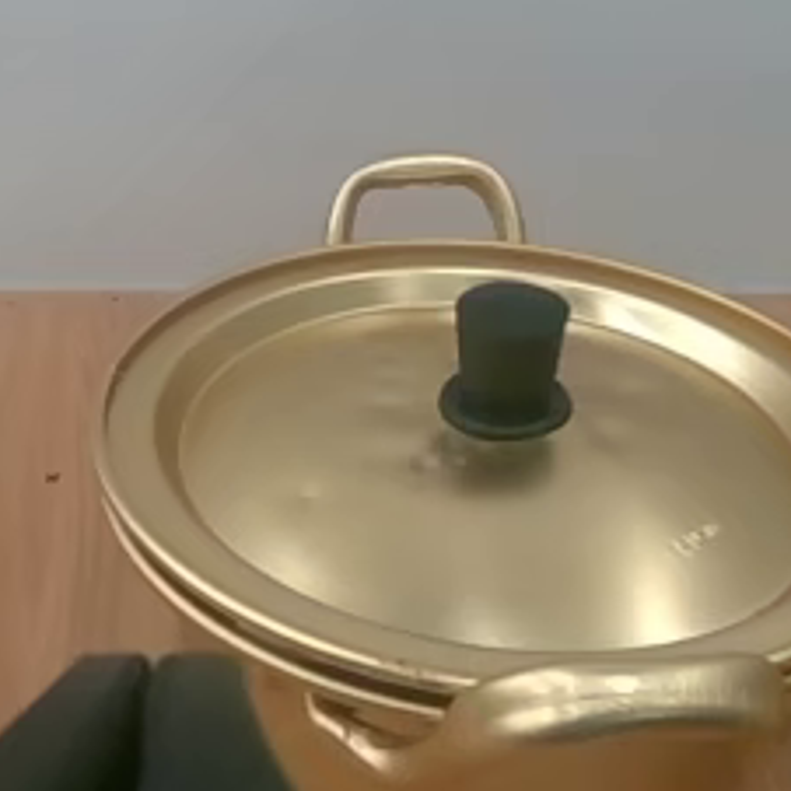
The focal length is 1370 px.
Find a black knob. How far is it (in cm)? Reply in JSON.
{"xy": [502, 397], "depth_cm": 27.8}
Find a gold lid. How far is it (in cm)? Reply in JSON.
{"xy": [722, 502], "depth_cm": 27.3}
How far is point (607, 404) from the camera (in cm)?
29.9
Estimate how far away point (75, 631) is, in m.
0.338
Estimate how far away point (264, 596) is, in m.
0.240
